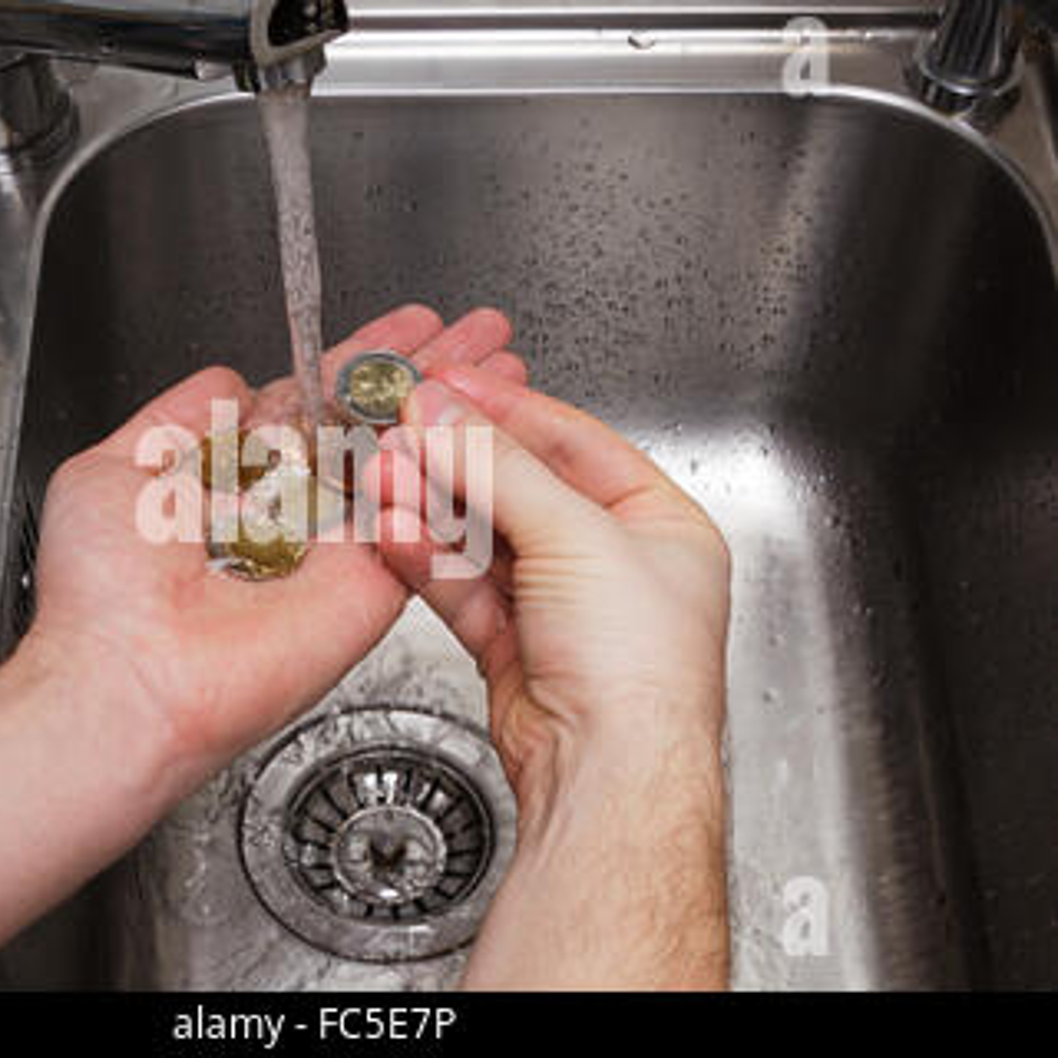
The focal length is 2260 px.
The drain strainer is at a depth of 92.4cm.
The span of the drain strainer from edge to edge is 11.2cm.
